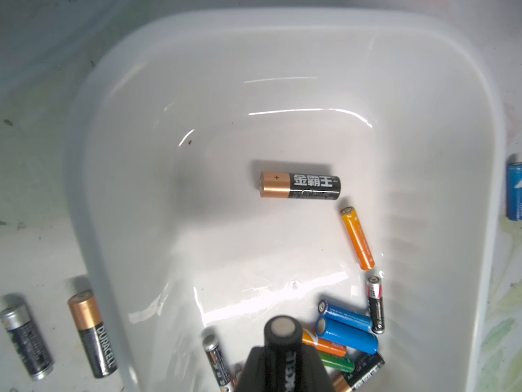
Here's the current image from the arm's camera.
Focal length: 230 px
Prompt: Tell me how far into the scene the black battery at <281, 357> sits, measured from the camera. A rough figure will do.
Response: 0.07 metres

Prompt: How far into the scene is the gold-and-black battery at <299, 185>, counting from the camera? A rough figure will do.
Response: 0.13 metres

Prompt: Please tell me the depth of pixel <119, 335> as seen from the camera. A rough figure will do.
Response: 0.09 metres

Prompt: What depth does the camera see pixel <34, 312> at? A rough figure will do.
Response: 0.14 metres

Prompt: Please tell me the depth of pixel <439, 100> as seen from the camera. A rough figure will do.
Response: 0.10 metres

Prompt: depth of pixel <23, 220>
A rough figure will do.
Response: 0.13 metres

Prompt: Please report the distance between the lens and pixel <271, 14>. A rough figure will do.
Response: 0.07 metres

